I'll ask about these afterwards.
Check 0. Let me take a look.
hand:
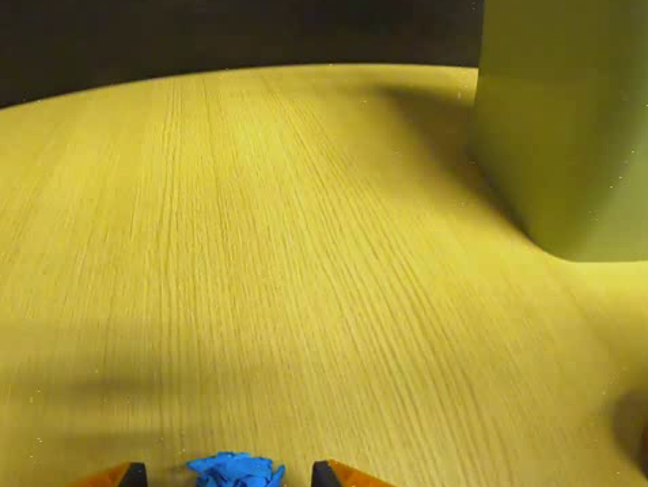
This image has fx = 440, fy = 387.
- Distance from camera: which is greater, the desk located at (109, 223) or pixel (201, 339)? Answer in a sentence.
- That would be the desk located at (109, 223).
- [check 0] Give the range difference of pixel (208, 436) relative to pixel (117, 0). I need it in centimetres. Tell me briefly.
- About -21.0cm.
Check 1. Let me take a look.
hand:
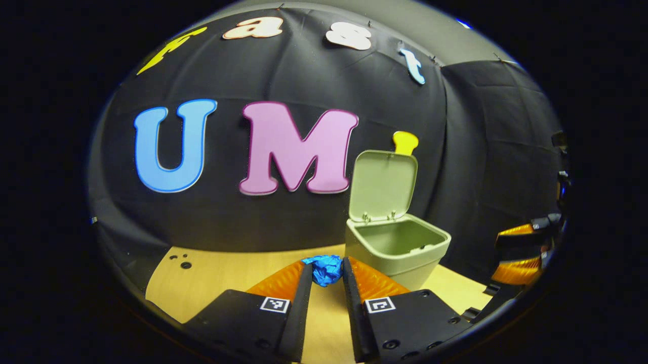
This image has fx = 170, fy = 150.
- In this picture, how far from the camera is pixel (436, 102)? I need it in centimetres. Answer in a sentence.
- That's 68.6cm.
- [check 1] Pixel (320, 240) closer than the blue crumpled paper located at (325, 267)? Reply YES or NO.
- NO
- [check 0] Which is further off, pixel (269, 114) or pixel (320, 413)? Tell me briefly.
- Probably pixel (269, 114).
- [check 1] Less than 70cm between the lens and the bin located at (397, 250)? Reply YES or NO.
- YES
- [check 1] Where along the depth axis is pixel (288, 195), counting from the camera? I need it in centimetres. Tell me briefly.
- 50.6cm from the camera.
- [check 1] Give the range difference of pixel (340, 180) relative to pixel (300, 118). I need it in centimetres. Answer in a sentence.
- Pixel (340, 180) is 12.2cm farther back.
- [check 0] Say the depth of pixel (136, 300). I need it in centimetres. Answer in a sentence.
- It's about 22.7cm away.
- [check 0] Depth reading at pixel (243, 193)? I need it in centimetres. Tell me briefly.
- Close to 31.6cm.
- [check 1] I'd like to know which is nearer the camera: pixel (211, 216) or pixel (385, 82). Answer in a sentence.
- It looks like pixel (211, 216) is nearer.
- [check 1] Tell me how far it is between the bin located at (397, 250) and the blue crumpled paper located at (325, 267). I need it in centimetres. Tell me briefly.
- Approximately 41.3cm.
